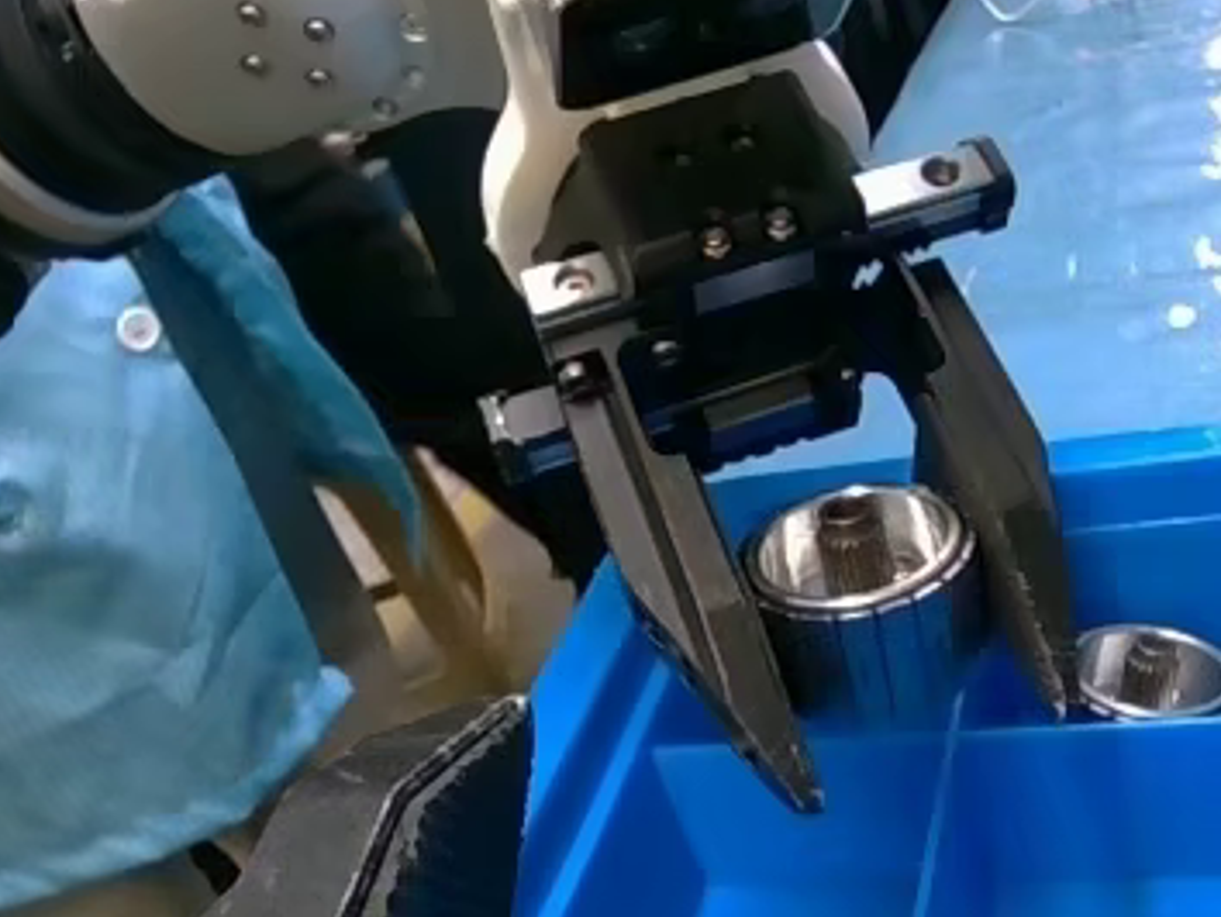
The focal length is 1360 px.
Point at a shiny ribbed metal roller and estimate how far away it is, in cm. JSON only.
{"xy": [860, 573], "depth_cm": 19.8}
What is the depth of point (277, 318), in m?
0.77
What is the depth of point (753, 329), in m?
0.21
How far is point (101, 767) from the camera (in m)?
0.69
